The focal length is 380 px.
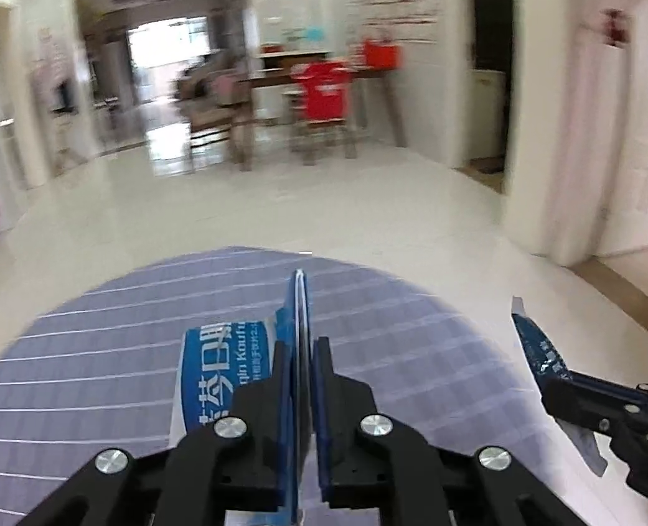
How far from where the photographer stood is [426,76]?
99.36 inches

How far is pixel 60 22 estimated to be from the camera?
258.6cm

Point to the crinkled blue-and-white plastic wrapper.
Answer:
[220, 367]

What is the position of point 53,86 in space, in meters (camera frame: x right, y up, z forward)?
(-2.621, 1.737, 2.754)

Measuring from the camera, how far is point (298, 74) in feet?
7.869

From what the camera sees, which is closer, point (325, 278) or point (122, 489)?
point (122, 489)

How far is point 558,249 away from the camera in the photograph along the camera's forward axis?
5.046 feet

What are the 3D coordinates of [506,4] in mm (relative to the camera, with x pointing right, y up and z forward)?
(1243, 1684, 1882)

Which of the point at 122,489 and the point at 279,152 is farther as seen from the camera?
the point at 279,152

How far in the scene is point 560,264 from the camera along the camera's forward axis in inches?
61.22

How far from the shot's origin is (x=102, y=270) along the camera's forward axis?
167.7cm

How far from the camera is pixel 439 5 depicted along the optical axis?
2096 millimetres

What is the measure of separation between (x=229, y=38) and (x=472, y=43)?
323.3 centimetres

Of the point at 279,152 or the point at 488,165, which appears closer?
the point at 488,165

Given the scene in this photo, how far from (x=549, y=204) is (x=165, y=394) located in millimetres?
1680

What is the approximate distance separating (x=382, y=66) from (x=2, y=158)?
3.117 metres

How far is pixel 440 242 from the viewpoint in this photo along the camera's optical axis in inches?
70.35

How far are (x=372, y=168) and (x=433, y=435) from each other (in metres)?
2.579
